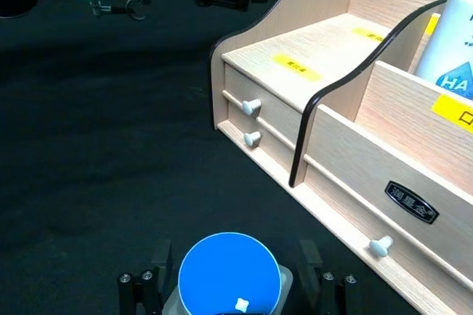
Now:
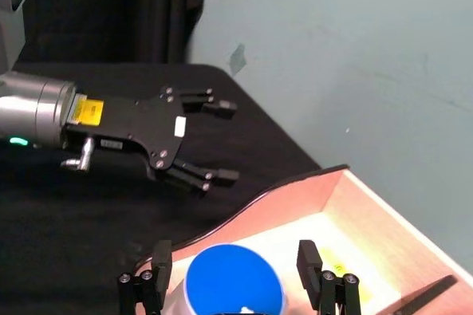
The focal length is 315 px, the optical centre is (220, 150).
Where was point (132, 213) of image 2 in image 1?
[183, 71]
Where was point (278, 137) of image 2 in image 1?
hidden
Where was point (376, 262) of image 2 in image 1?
hidden
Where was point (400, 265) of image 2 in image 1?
hidden
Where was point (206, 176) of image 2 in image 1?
out of view
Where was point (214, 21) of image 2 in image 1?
out of view
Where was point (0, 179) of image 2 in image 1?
[67, 70]
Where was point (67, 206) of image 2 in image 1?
[129, 75]
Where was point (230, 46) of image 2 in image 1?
out of view
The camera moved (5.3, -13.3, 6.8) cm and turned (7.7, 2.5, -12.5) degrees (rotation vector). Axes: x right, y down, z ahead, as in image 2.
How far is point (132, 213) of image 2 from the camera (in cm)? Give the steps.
In image 1: (183, 71)
Lens distortion: small
Without the rotation = (183, 71) rotated by (-7.7, -2.5, 12.5) degrees = (183, 107)
Disparity in y = 107 − 213 = -106 px
Pixels from centre = 107 − 150 = -43 px
Depth = (focal length × move down − pixels from centre × move ahead) / disparity = (315 × (-13.3) − (-43) × 6.8) / (-106) = (-4189.5 − (-292.4)) / (-106) = -3897.1 / (-106) = 36.8 cm
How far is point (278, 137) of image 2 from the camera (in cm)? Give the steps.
In image 1: hidden, so can't triangulate
Estimated depth ≈ 56.6 cm
